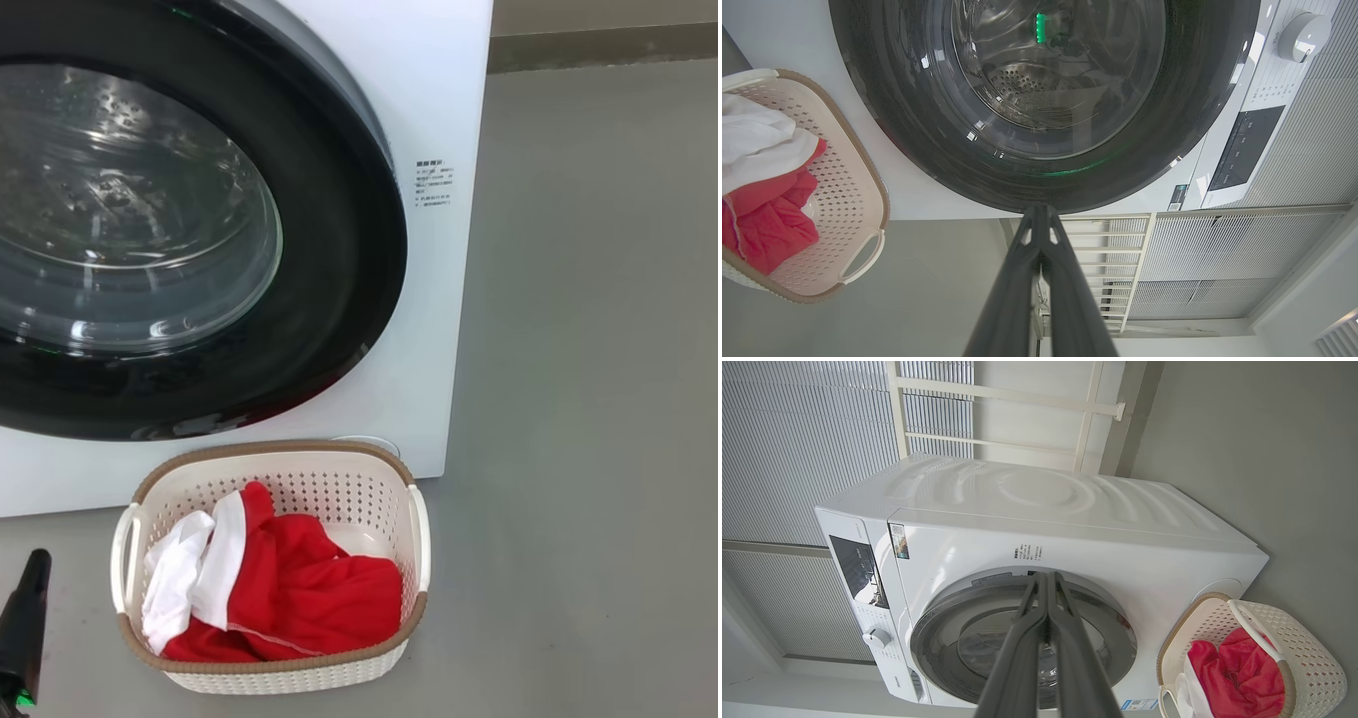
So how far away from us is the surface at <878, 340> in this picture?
64 cm
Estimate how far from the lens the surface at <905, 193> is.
47 cm
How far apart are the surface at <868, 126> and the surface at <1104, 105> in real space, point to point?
40 cm
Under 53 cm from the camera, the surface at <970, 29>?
yes
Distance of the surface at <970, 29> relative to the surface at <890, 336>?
82 cm
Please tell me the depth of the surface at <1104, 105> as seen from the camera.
40 cm
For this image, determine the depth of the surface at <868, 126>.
40 cm
